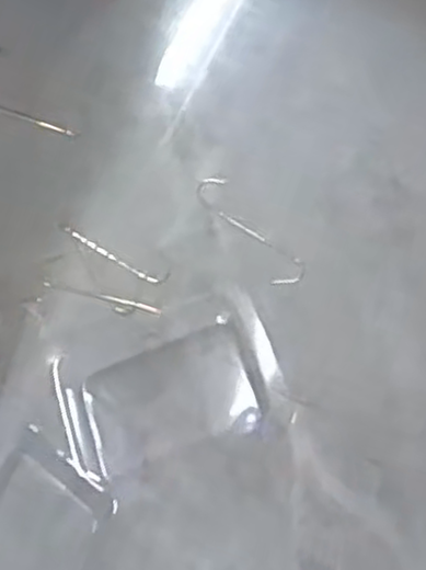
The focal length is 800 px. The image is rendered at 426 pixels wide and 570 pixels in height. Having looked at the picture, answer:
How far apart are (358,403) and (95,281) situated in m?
0.13

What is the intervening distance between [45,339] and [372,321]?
0.472 feet

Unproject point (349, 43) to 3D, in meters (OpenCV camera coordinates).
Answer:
(0.066, -0.116, 0.379)

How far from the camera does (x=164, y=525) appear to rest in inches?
13.35

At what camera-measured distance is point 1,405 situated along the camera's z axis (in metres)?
0.36

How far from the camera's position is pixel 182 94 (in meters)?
0.38

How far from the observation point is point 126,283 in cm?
36.2

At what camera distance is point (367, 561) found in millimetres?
327

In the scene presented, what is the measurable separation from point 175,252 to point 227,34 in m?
0.11

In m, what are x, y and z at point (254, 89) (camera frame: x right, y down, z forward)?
(0.020, -0.094, 0.380)

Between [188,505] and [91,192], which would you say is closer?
[188,505]

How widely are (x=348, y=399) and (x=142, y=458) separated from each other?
0.09 meters

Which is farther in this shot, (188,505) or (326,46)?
(326,46)

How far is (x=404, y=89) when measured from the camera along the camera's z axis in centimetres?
37.1

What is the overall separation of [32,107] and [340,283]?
0.17 m

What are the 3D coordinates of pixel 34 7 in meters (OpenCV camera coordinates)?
(-0.087, -0.136, 0.389)

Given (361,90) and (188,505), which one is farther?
(361,90)

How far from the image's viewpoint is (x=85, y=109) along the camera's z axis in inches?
15.09

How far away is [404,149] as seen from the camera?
363 millimetres

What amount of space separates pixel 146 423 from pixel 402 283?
0.13 metres

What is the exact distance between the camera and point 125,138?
379 millimetres
